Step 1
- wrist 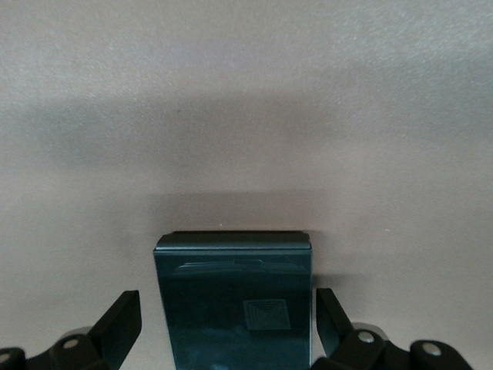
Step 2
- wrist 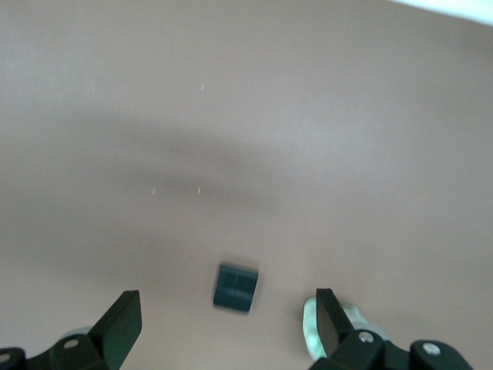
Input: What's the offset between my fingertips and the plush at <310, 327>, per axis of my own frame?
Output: 11.5 cm to the right / 21.1 cm down / 30.3 cm forward
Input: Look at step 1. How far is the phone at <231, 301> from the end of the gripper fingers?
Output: 3.5 cm
